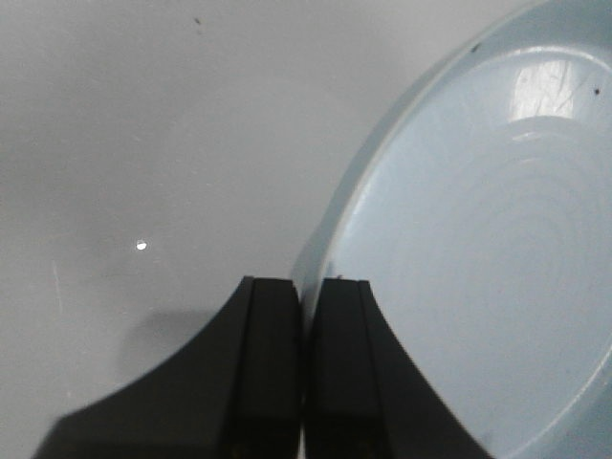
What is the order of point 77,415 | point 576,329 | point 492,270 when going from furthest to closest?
1. point 576,329
2. point 492,270
3. point 77,415

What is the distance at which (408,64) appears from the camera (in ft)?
0.792

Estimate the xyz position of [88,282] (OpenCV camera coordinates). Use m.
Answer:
(-0.086, 0.029, 0.185)

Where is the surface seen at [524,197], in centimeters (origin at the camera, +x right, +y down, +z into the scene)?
(7.3, -0.4, 15.9)

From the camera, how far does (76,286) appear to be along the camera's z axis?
0.184 m

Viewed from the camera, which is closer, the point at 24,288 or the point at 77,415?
the point at 77,415

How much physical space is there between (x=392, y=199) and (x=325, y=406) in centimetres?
7.9

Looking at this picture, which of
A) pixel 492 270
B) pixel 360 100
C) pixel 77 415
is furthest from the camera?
pixel 360 100

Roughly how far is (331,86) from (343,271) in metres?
0.112

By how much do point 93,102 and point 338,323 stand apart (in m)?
0.135

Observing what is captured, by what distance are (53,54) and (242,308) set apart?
0.429 ft

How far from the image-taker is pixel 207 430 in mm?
64

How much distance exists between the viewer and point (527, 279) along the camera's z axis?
168mm

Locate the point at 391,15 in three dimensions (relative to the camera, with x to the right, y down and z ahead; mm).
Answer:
(42, -95, 234)

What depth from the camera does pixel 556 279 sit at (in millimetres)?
173

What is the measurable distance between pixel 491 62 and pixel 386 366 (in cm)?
10.0

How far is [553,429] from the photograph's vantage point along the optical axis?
0.188m

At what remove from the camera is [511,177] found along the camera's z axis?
155 millimetres

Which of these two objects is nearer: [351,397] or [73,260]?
[351,397]

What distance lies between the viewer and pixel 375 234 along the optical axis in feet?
0.468

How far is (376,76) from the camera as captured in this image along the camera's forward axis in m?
0.233

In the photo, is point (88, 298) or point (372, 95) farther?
point (372, 95)
